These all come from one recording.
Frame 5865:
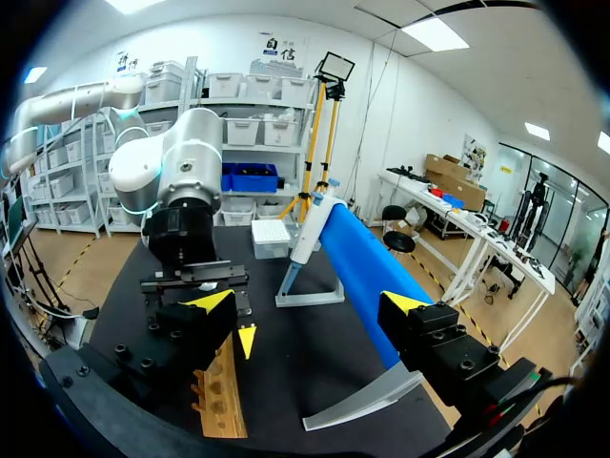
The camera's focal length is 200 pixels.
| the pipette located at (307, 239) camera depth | 0.31 meters |
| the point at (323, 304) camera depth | 0.45 meters |
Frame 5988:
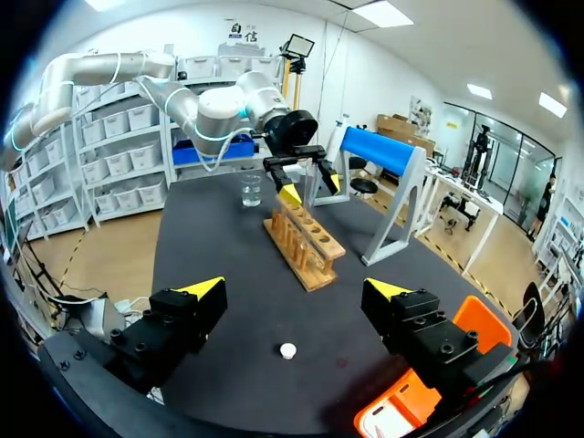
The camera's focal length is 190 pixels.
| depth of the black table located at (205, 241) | 0.44 meters |
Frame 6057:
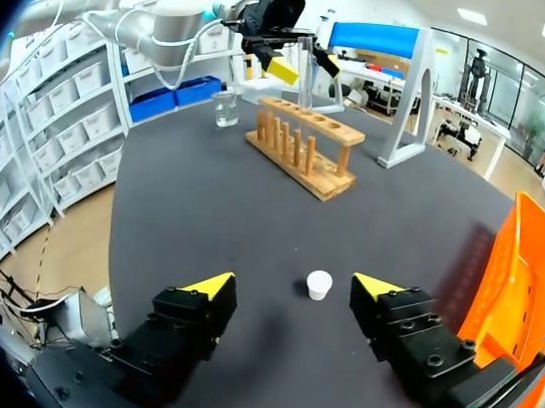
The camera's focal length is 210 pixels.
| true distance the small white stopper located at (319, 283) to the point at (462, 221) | 0.26 meters |
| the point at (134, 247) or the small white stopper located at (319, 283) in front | the small white stopper located at (319, 283) |
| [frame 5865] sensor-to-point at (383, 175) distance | 2.26 meters |
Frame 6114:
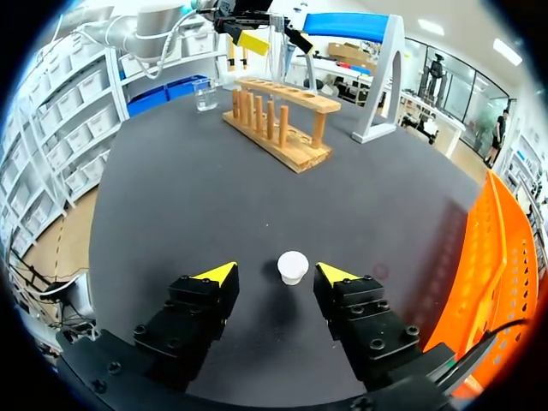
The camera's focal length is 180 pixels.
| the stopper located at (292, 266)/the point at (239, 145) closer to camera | the stopper located at (292, 266) |
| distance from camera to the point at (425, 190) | 0.21 meters |
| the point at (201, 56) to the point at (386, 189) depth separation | 0.99 meters |
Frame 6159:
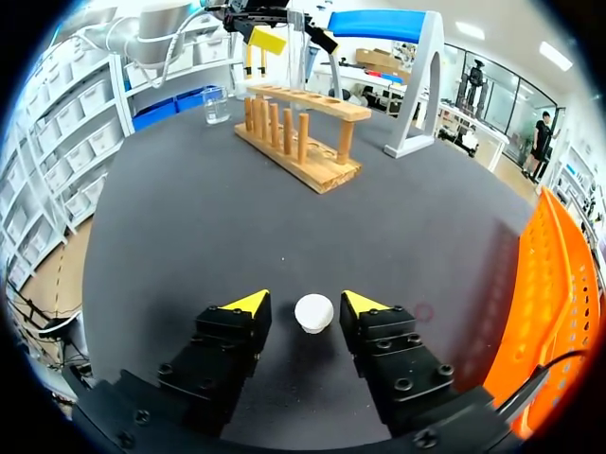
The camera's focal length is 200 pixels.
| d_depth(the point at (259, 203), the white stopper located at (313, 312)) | 0.10 meters |
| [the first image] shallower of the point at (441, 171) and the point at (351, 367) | the point at (351, 367) |
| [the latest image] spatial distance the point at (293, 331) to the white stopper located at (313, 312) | 0.03 meters |
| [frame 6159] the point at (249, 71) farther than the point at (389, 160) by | 1.08 meters |
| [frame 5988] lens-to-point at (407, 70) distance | 2.74 meters |
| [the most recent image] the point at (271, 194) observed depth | 0.21 meters |
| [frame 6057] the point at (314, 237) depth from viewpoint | 0.24 meters |
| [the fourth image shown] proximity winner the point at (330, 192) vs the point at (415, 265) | the point at (415, 265) |
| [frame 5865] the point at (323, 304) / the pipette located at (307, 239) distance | 0.22 meters |
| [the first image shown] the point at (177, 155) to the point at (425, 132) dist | 3.38 meters |
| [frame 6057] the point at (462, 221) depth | 0.22 meters |
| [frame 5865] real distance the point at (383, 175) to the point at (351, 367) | 2.27 meters |
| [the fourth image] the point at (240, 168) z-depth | 0.24 meters |
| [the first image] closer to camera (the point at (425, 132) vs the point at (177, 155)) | the point at (177, 155) |
